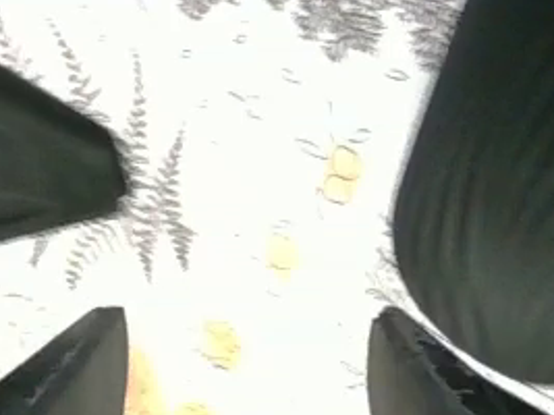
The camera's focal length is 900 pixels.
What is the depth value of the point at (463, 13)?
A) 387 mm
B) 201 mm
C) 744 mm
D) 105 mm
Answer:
B)
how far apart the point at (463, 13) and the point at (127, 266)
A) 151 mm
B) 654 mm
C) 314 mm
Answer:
A)
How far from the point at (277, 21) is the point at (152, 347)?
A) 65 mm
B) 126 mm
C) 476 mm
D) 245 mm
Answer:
B)
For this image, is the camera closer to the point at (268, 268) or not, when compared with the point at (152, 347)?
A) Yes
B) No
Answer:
A)
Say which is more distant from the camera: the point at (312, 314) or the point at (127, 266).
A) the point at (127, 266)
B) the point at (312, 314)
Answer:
A)
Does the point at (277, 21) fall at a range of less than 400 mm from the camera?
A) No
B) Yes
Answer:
B)
